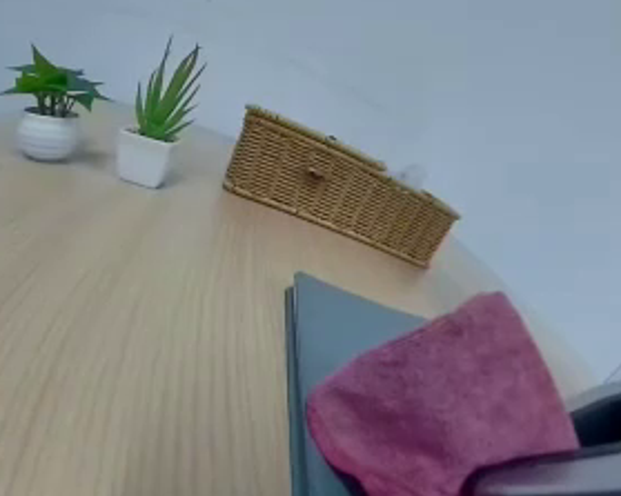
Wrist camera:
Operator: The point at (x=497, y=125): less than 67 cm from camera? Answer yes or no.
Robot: no
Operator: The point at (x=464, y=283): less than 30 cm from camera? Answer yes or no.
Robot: no
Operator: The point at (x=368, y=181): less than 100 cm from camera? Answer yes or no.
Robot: yes
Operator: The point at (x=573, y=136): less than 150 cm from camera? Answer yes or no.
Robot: yes
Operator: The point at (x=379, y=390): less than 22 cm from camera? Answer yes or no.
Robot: yes
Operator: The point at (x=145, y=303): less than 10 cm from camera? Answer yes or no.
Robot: no
